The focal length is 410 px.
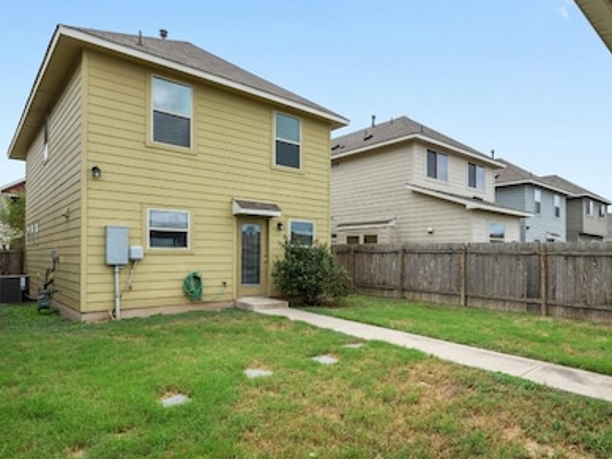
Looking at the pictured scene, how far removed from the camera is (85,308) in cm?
838

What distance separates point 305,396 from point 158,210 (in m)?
6.41

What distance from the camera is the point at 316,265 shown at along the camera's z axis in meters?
10.0

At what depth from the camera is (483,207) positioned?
13.7 meters

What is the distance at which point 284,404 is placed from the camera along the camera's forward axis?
373 cm

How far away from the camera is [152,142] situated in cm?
930

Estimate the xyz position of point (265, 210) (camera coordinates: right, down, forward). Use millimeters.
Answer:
(-870, -430, 10286)

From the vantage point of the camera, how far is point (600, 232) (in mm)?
24964

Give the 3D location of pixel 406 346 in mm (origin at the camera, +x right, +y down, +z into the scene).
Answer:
(1505, 1731, 5788)

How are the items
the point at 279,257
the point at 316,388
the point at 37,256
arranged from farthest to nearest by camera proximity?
the point at 37,256 > the point at 279,257 > the point at 316,388

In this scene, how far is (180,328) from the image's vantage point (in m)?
7.40

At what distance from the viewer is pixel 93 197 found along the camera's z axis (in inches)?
338

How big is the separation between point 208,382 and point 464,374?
2763 millimetres

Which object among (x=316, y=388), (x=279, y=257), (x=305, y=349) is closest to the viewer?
(x=316, y=388)

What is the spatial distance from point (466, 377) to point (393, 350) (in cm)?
143

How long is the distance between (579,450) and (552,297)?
661 centimetres

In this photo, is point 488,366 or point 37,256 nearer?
point 488,366

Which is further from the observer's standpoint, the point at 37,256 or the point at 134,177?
the point at 37,256

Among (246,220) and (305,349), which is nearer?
(305,349)

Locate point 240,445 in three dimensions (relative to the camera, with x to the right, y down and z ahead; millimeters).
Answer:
(-451, 1579, 3014)

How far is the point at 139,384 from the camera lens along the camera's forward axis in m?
4.51

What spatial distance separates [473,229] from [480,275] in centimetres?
467

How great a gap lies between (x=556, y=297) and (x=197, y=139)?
8.72 metres
